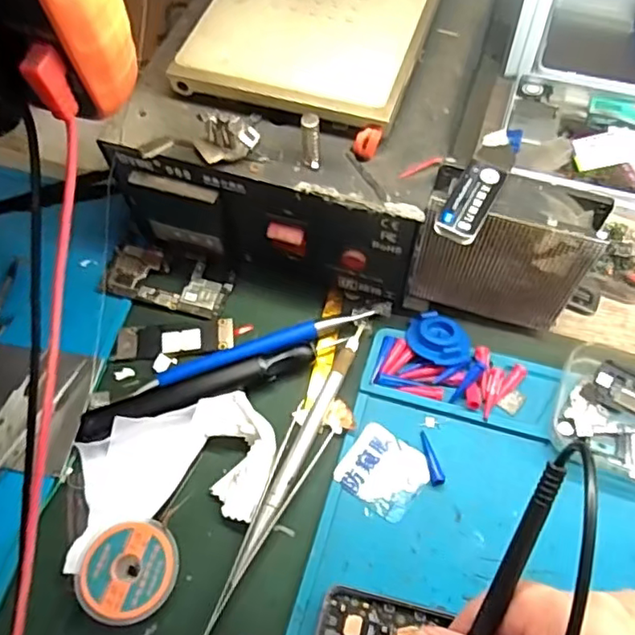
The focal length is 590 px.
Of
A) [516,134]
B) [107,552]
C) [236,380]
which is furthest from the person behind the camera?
[516,134]

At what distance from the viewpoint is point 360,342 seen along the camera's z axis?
0.326m

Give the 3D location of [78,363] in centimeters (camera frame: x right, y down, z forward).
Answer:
(-12.7, 2.5, 31.9)

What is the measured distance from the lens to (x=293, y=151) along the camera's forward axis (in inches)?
11.32

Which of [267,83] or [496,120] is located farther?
[496,120]

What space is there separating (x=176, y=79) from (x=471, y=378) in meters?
0.208

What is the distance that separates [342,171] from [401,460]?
144 millimetres

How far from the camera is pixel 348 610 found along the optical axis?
0.851 ft

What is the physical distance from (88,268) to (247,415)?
0.140 m

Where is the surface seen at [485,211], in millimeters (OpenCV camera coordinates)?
(73, -46, 259)

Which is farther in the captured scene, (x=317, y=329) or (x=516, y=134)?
(x=516, y=134)

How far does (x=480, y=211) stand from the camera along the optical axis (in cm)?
25.8

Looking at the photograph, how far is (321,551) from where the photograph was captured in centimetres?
27.7

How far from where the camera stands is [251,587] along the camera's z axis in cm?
27.3

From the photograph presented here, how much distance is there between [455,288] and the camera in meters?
0.315

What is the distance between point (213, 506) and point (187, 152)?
17.3cm

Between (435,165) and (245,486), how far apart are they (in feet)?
0.582

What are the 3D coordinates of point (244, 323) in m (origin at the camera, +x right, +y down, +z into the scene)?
(-0.041, 0.004, 0.338)

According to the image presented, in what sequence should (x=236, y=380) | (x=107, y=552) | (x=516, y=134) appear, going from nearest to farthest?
1. (x=107, y=552)
2. (x=236, y=380)
3. (x=516, y=134)

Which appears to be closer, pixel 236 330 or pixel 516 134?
pixel 236 330

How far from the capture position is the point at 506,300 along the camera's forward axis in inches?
12.23

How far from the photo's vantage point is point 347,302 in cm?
34.3

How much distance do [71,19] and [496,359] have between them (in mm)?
242
